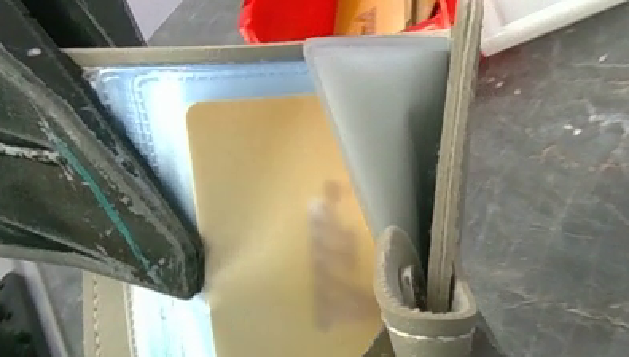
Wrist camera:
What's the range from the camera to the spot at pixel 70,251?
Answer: about 15.4 centimeters
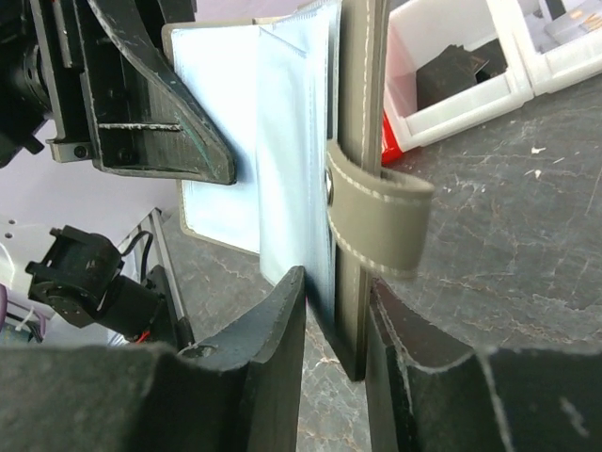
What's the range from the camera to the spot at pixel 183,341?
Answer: about 47.2 centimeters
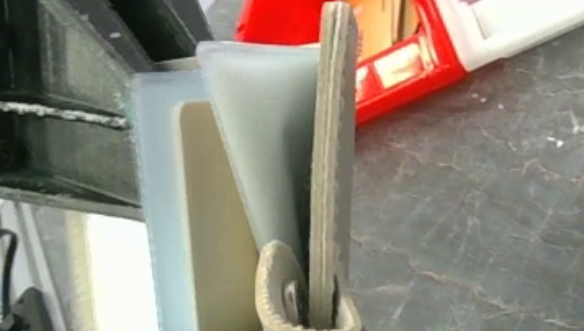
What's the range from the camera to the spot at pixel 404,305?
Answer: about 32.5 centimeters
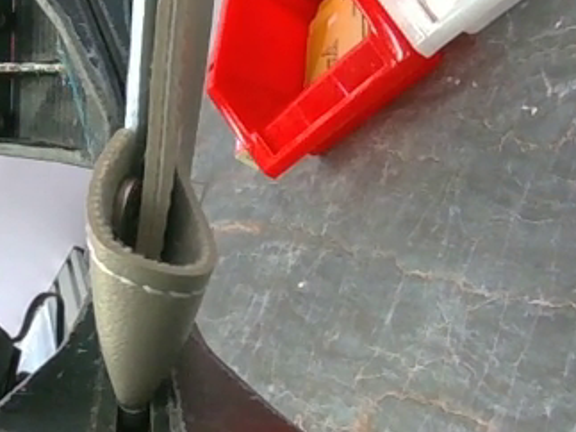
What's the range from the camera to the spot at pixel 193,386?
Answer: about 9.2 centimeters
